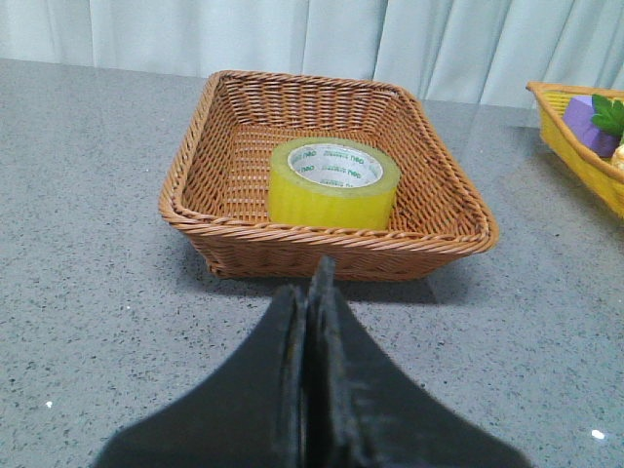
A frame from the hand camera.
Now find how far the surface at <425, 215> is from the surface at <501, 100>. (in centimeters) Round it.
48 centimeters

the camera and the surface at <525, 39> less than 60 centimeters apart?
No

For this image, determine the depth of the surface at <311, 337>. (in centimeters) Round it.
10 centimeters

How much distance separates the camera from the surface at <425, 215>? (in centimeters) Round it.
43 centimeters

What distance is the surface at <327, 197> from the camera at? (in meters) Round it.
0.36 meters

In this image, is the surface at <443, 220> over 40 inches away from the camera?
No

